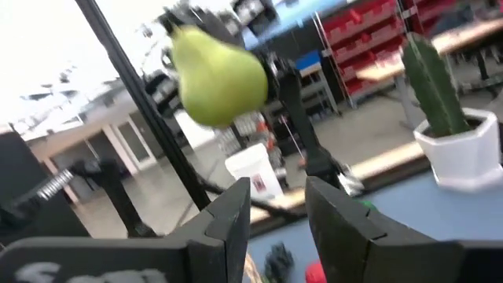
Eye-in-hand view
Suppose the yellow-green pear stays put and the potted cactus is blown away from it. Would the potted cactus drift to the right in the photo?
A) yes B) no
A)
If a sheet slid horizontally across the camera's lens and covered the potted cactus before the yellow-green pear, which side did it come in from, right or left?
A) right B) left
A)
